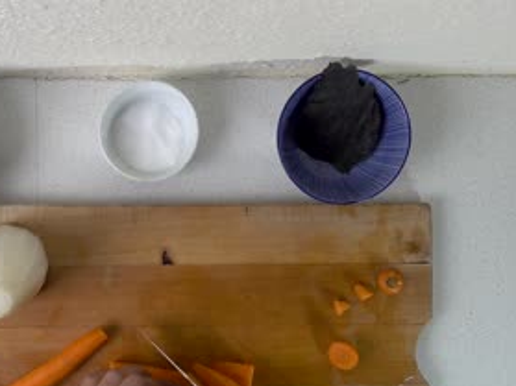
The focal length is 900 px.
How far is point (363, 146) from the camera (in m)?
0.842
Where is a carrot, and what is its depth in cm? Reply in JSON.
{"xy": [41, 377], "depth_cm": 86.9}
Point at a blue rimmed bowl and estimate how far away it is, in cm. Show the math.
Position in the image: (367, 168)
Endpoints: (285, 168), (409, 132)
Size in the image = √((409 − 285)² + (168 − 132)²) = 129 px
True size ≈ 12.5 cm
Depth = focal length × true size / size in the image = 900 × 12.5 / 129 = 87.2 cm
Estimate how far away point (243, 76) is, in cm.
89.5
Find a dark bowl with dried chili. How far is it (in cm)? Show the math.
Position in the image: (344, 137)
Endpoints: (291, 178), (398, 95)
Size in the image = √((398 − 291)² + (178 − 95)²) = 135 px
True size ≈ 12.9 cm
Depth = focal length × true size / size in the image = 900 × 12.9 / 135 = 86.0 cm
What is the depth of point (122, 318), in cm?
88.5
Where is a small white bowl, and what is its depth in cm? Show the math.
Position in the image: (148, 132)
Endpoints: (121, 172), (178, 91)
Size in the image = √((178 − 121)² + (172 − 91)²) = 99 px
True size ≈ 9.7 cm
Depth = focal length × true size / size in the image = 900 × 9.7 / 99 = 88.2 cm
